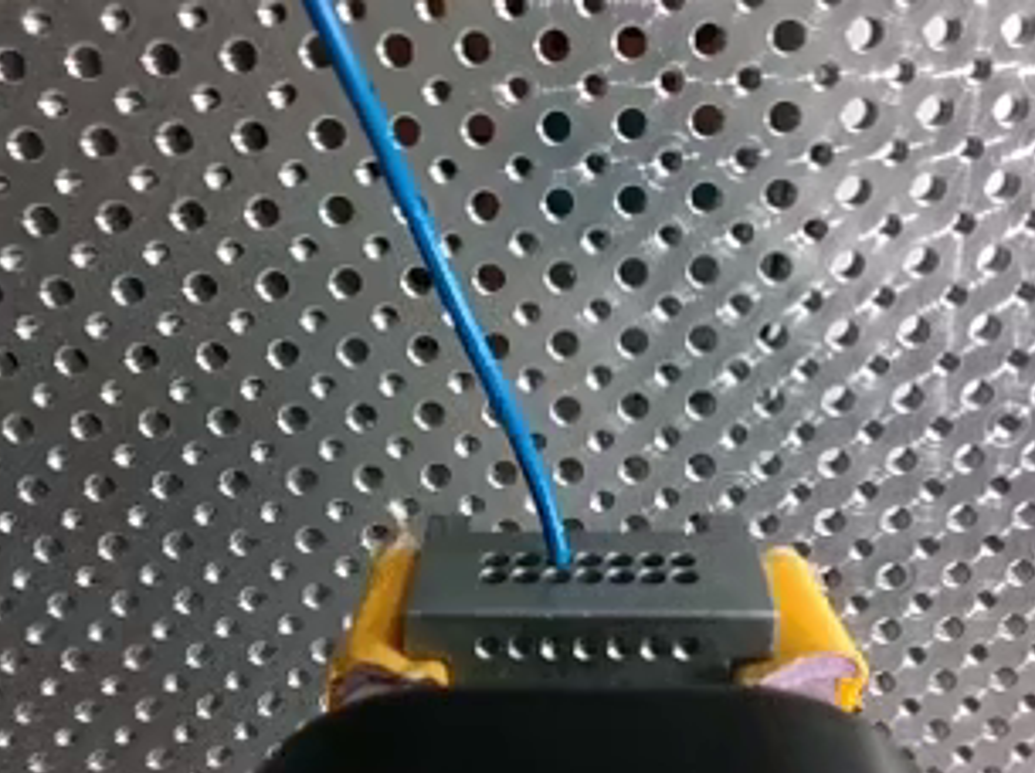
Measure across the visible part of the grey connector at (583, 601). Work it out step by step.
Real size: about 4.1 cm
Edges: (405, 601), (772, 601)
Apparent size = 772 - 405 = 367 px
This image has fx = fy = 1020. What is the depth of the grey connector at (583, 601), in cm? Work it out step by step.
Depth = focal length * real size / apparent size = 1020 * 4.1 / 367 = 11.4 cm
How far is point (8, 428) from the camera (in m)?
0.304
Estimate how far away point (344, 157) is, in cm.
27.4
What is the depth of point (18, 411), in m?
0.300
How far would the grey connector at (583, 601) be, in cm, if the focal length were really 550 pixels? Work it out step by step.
Depth = focal length * real size / apparent size = 550 * 4.1 / 367 = 6.1 cm
